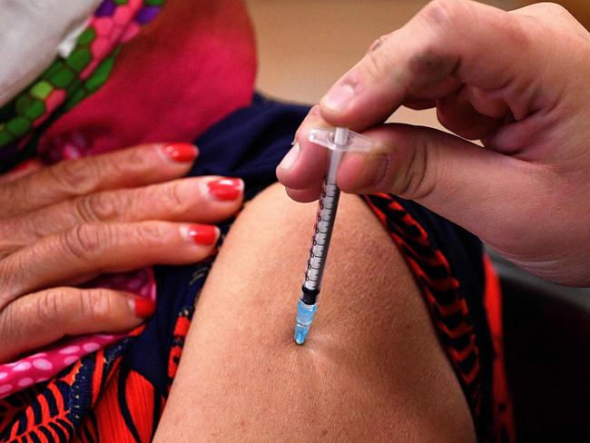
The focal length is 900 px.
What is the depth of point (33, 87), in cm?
40.0
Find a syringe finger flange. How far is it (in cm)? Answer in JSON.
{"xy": [340, 144], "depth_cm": 29.5}
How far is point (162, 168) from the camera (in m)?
0.41
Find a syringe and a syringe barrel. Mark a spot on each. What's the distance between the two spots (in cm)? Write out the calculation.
Syringe: at (324, 222), depth ≈ 31.1 cm
Syringe barrel: at (322, 229), depth ≈ 31.2 cm
Gap across the image ≈ 0.2 cm
Depth gap = 31.2 - 31.1 = 0.1 cm
Straight-line distance = √(gap across the image² + depth gap²) = √(0.2² + 0.1²) = 0.2 cm
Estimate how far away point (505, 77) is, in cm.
28.8
